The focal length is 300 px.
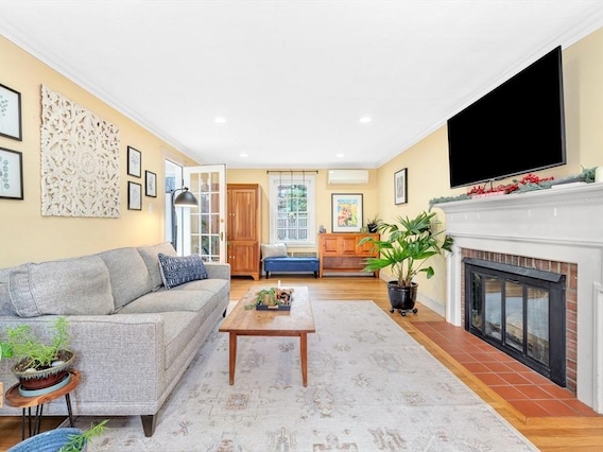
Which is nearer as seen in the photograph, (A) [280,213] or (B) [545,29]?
(B) [545,29]

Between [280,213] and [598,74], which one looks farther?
[280,213]

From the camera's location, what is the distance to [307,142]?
15.0 ft

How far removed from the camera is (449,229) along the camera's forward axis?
11.0 feet

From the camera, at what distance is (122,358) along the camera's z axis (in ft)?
4.96

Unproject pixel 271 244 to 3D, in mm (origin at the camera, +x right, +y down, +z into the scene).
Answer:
(-663, 401, 6435)

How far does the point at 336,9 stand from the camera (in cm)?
174

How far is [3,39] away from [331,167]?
5.19 m

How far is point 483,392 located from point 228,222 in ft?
16.2

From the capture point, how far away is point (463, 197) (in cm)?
293

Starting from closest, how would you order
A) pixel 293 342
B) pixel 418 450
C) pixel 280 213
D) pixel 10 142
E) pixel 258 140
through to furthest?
pixel 418 450 → pixel 10 142 → pixel 293 342 → pixel 258 140 → pixel 280 213

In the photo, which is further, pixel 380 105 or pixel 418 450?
pixel 380 105

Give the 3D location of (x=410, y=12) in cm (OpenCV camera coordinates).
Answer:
(63, -125, 178)

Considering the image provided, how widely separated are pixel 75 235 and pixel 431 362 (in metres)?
3.13

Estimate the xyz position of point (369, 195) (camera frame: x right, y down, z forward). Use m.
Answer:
(1.47, -0.65, 6.54)

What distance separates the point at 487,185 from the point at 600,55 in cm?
118

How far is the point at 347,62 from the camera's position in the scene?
231cm

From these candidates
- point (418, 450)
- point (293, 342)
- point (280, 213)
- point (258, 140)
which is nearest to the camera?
point (418, 450)

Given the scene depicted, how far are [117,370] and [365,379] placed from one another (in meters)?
1.60

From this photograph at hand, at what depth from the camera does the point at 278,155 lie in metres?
5.34

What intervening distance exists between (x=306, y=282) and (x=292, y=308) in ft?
10.4

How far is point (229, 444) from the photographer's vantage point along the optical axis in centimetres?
152

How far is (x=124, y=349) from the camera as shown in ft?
4.95
